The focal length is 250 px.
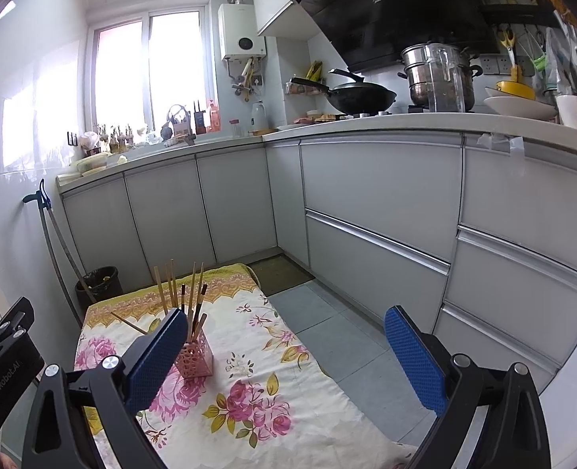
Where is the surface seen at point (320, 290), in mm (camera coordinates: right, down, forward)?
(164, 282, 1216)

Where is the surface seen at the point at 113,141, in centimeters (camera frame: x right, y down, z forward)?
(-127.4, -68.9, 135.8)

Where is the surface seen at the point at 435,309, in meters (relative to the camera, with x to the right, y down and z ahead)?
(0.428, 0.214, 0.592)

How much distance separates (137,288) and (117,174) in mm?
653

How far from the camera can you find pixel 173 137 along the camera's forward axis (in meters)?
1.514

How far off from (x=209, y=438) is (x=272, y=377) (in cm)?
17.4

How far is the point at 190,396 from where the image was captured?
0.372 meters

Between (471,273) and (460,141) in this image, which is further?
(471,273)

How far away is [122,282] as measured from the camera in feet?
3.774

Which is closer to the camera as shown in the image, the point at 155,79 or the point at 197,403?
the point at 197,403

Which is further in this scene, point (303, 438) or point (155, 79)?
point (155, 79)

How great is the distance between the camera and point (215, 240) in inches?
54.27

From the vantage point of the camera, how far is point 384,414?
0.540 meters

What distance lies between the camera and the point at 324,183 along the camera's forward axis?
95.3 centimetres

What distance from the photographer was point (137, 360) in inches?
2.62

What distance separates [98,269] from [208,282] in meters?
0.796

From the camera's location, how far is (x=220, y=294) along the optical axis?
70.9 centimetres

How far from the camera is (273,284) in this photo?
1318 mm

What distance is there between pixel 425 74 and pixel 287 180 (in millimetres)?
824

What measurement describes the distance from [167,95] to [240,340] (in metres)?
1.901

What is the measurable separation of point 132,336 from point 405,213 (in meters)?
0.834

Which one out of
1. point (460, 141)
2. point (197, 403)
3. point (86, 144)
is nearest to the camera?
point (197, 403)

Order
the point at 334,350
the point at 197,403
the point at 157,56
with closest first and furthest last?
1. the point at 197,403
2. the point at 334,350
3. the point at 157,56
